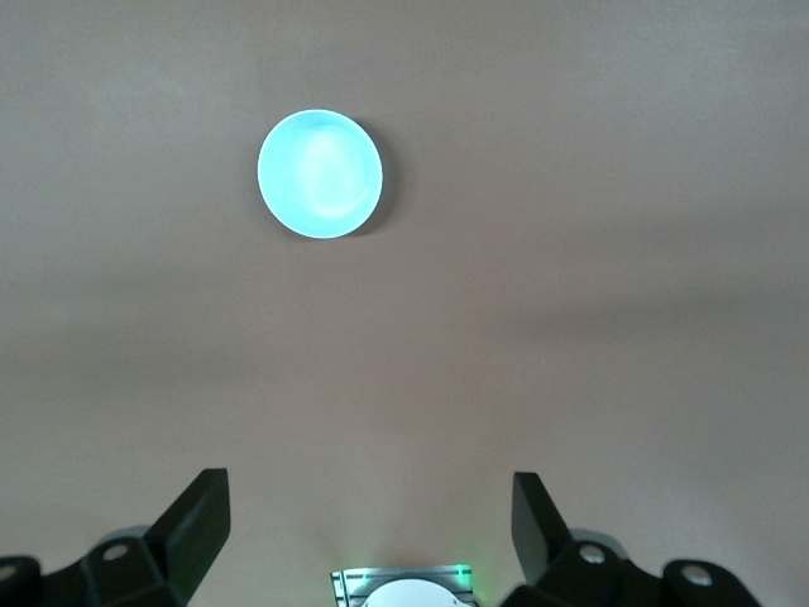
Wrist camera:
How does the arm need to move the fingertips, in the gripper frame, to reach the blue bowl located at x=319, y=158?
76 mm left, then 169 mm up, then 357 mm forward.
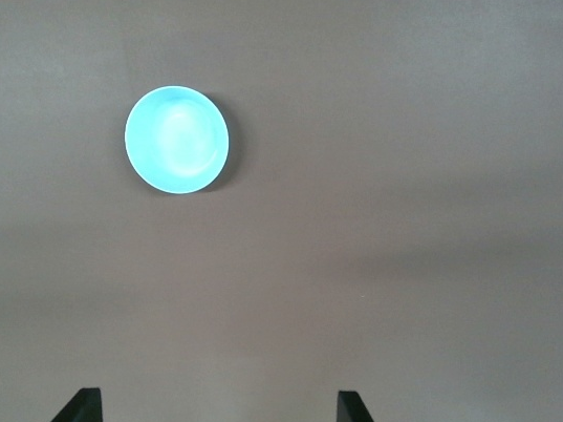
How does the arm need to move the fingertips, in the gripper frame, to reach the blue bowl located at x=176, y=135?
77 mm left, then 163 mm up, then 359 mm forward.
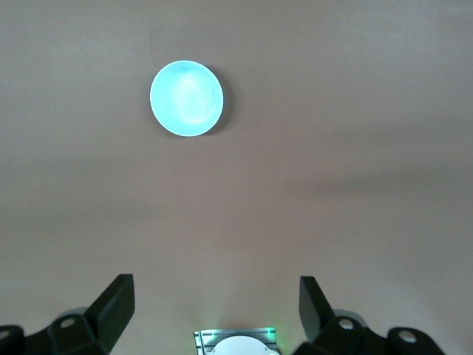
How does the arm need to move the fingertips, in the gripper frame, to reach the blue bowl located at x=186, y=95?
76 mm left, then 164 mm up, then 358 mm forward.
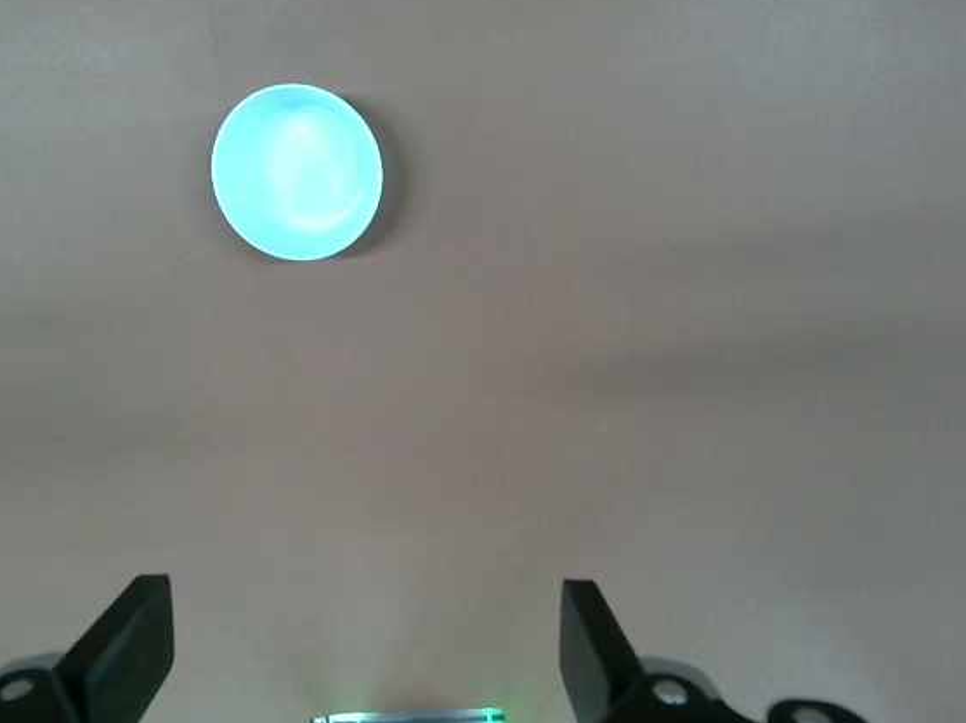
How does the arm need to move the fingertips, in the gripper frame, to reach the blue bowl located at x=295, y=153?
76 mm left, then 167 mm up, then 358 mm forward.
